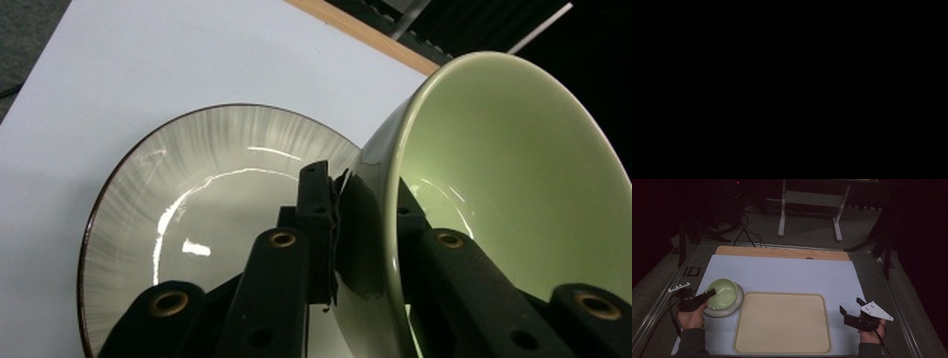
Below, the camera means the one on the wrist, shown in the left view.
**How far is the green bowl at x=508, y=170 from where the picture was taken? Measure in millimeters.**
Roughly 172 millimeters.

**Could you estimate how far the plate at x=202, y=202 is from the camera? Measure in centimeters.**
Roughly 16.7 centimeters.

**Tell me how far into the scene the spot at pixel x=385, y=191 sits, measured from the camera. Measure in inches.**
Roughly 3.1 inches.

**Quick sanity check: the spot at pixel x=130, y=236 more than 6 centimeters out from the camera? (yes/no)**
Yes.

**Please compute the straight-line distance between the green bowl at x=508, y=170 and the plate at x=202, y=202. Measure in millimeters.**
Roughly 163 millimeters.

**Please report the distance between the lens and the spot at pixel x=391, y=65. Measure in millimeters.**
Roughly 394 millimeters.

